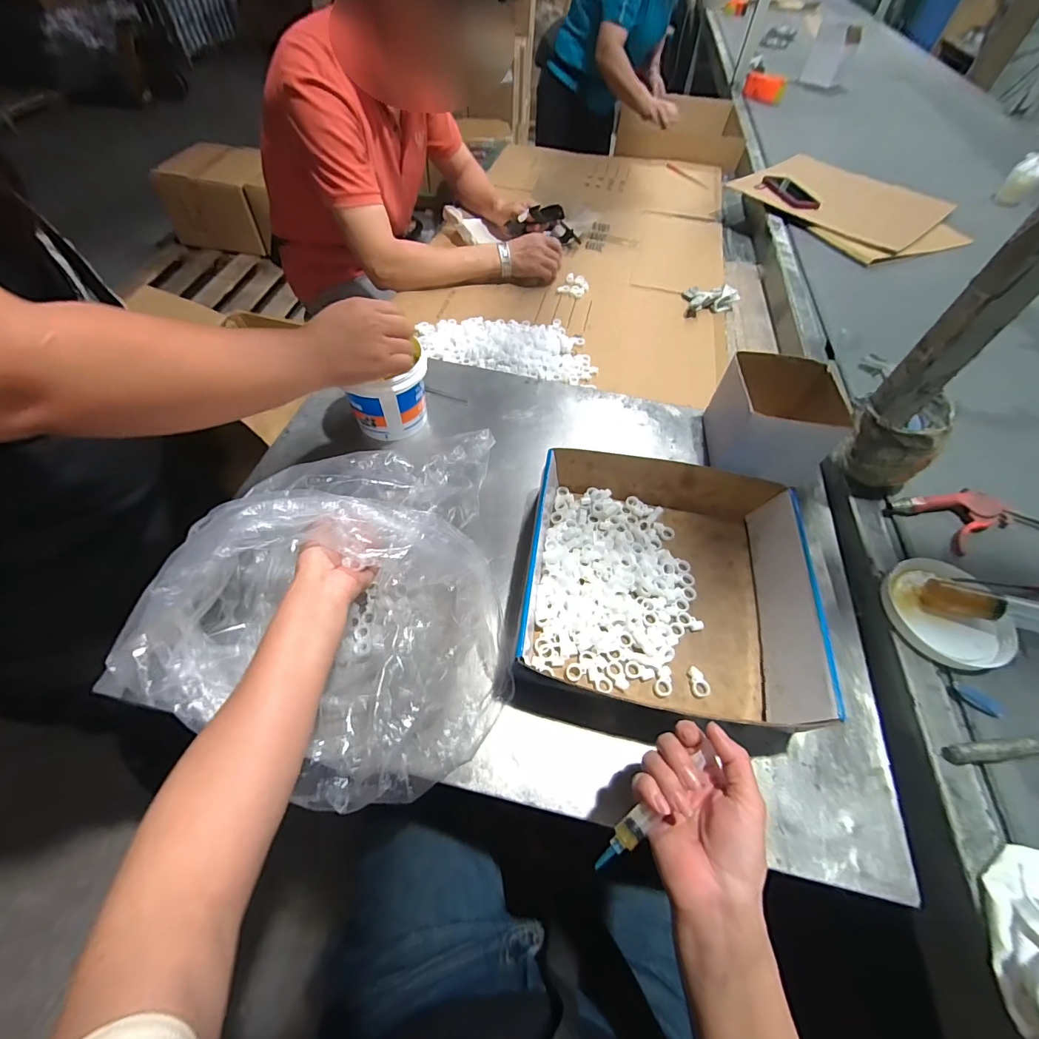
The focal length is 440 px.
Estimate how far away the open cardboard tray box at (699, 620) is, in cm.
49.3
